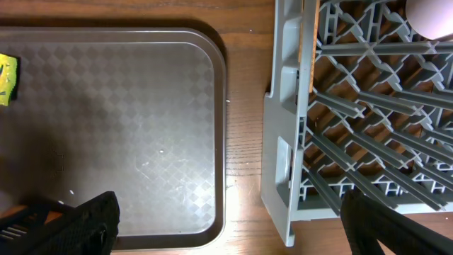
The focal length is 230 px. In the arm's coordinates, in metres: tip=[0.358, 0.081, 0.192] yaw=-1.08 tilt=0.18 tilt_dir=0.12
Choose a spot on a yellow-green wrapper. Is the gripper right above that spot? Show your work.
Yellow-green wrapper: at (11, 81)
Spot straight below the gripper: (215, 112)
Offset right in the image ≈ -0.231 m
Offset up in the image ≈ 0.038 m
Image right, in the arm's axes = (cos(yaw), sin(yaw)) = (cos(-1.08), sin(-1.08)) = (0.471, -0.882)
Image up, in the arm's axes = (-sin(yaw), cos(yaw)) = (0.882, 0.471)
Move = offset right × image right + offset up × image up = -0.231 × (0.471, -0.882) + 0.038 × (0.882, 0.471) = (-0.075, 0.222) m
Goal = tip + move = (0.358, 0.081) + (-0.075, 0.222) = (0.283, 0.303) m
Length of the move = √((-0.075)² + 0.222²) = 0.234 m
Lined up (within 0.02 m)? 0.234 ≥ 0.02, so no
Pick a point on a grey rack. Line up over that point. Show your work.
Grey rack: at (397, 180)
Spot straight below the gripper: (215, 112)
Offset right in the image ≈ 0.234 m
Offset up in the image ≈ -0.083 m
Image right, in the arm's axes = (cos(yaw), sin(yaw)) = (cos(-1.08), sin(-1.08)) = (0.471, -0.882)
Image up, in the arm's axes = (-sin(yaw), cos(yaw)) = (0.882, 0.471)
Move = offset right × image right + offset up × image up = 0.234 × (0.471, -0.882) + (-0.083) × (0.882, 0.471) = (0.037, -0.245) m
Goal = tip + move = (0.358, 0.081) + (0.037, -0.245) = (0.395, -0.164) m
Length of the move = √(0.037² + (-0.245)²) = 0.248 m
Lined up before the move (within 0.02 m)? 0.248 ≥ 0.02, so no
